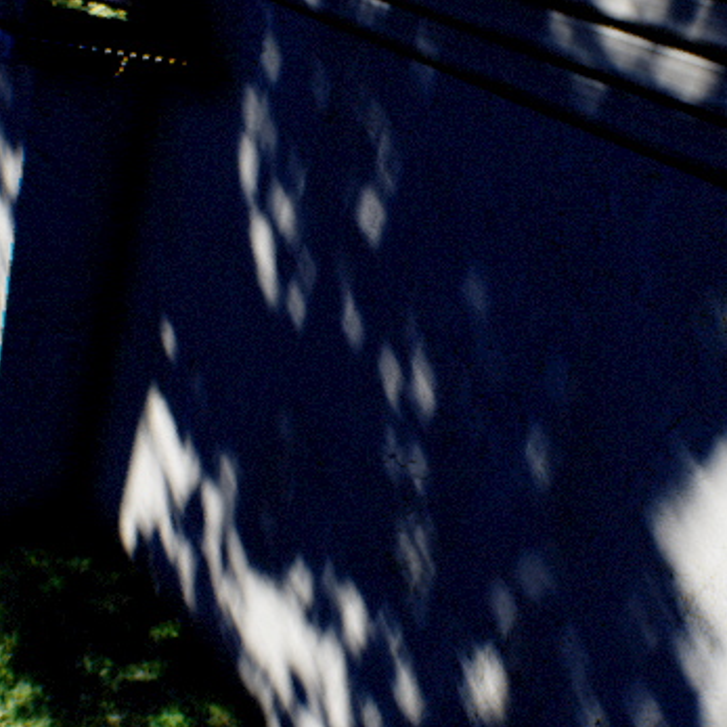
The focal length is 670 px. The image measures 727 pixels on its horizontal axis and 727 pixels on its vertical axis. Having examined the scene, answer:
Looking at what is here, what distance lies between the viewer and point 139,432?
14.2 feet

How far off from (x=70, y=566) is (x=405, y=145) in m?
3.42

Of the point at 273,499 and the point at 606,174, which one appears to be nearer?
the point at 606,174

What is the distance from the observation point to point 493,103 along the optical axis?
230cm

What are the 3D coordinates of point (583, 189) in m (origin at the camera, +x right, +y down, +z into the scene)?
(0.75, -0.59, 2.15)

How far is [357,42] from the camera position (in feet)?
8.66

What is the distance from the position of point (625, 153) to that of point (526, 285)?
589mm

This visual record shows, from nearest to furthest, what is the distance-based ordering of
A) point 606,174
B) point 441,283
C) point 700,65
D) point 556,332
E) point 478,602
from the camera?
1. point 700,65
2. point 606,174
3. point 556,332
4. point 441,283
5. point 478,602

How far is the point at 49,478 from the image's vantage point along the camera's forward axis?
15.5ft

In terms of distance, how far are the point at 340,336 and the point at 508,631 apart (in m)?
1.38

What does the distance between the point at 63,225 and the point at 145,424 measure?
4.11ft

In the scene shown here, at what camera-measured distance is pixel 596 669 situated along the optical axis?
2565mm

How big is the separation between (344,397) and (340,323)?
0.34 metres

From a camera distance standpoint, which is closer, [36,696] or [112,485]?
[36,696]

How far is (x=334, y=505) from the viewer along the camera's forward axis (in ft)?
10.9

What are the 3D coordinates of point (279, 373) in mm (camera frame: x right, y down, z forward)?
(-389, 25, 3386)

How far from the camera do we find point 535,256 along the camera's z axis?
2332 mm

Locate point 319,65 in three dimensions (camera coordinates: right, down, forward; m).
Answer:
(-0.19, -1.30, 2.80)

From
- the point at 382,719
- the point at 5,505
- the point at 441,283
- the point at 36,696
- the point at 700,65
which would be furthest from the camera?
the point at 5,505

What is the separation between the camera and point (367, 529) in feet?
10.5

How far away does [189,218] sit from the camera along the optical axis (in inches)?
142

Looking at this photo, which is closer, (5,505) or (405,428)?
(405,428)

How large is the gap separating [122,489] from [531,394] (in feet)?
9.97
